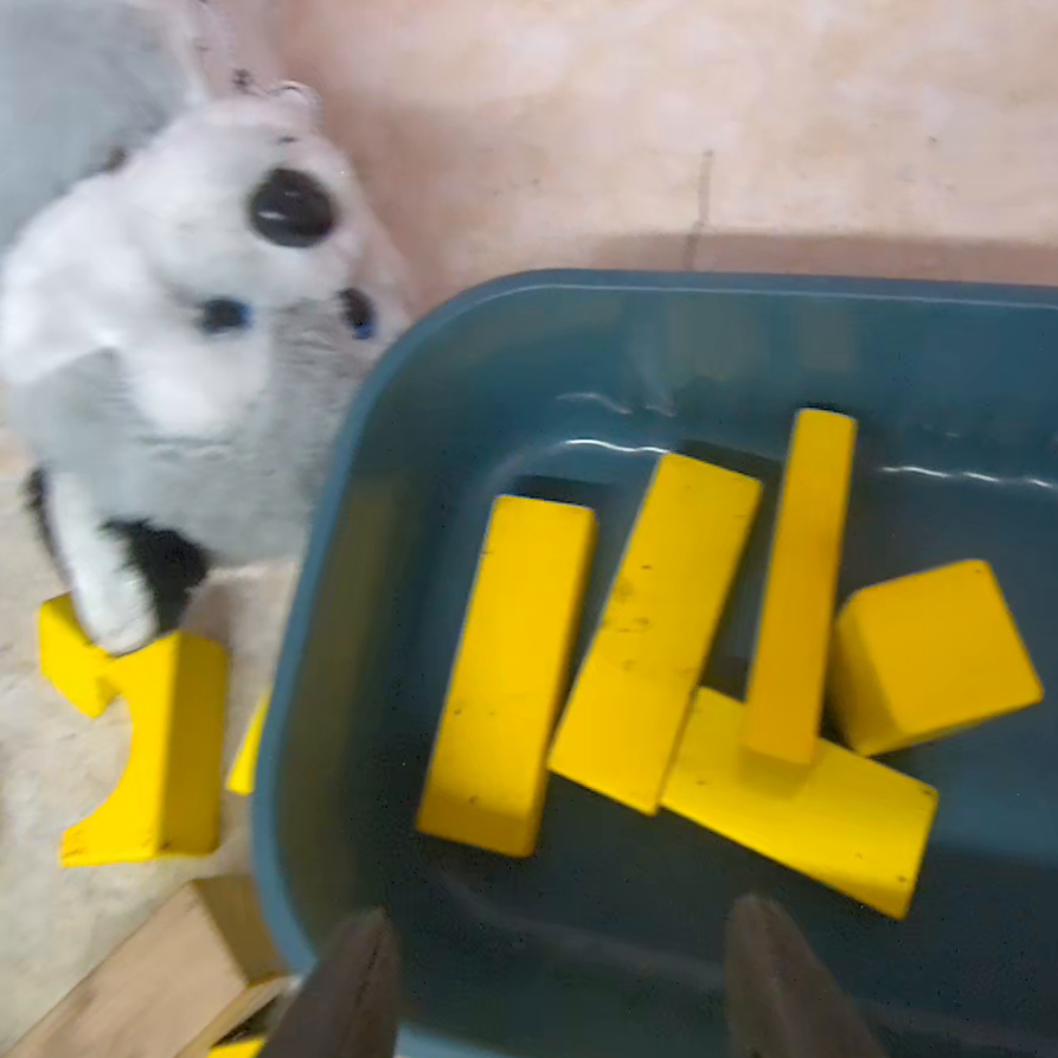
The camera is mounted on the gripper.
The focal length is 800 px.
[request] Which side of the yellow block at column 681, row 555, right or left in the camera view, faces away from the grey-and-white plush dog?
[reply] right
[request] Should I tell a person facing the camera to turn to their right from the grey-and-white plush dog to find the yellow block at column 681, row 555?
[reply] no
